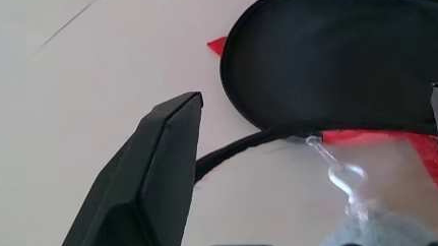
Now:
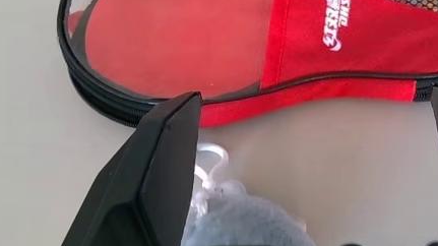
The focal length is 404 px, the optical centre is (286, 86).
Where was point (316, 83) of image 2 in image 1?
out of view
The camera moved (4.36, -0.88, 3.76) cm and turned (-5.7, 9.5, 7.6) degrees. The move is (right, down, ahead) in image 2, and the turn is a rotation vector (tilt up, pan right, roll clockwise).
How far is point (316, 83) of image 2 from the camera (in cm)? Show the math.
Match in image 1: out of view, so can't triangulate
Depth by eye ≈ 25.1 cm
